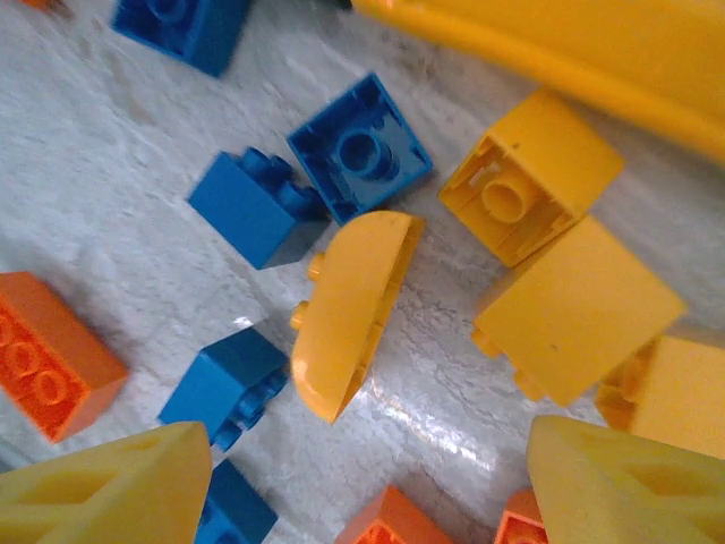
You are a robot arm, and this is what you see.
Operator: To set a block down between the blue brick at pixel <358, 150> and the orange brick at pixel <61, 376> in the image, which side of the orange brick at pixel <61, 376> should it go on, right or left?
Robot: right
Operator: If the blue brick at pixel <358, 150> rolls and bumps the orange brick at pixel <61, 376>, does the orange brick at pixel <61, 376> get pushed left or right as the camera sees it?
Robot: left
Operator: With pixel rows counted downward from the top edge, which has the larger row number, the blue brick at pixel <358, 150> or the yellow lego at pixel <358, 277>?
Robot: the yellow lego
